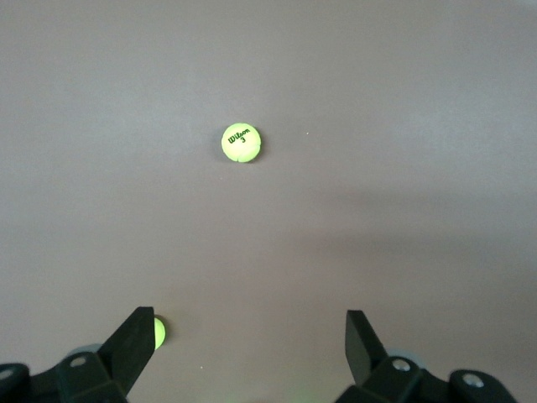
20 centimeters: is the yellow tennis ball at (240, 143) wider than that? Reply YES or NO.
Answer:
NO.
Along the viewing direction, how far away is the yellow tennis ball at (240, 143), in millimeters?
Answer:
The camera is 554 millimeters from the yellow tennis ball at (240, 143).
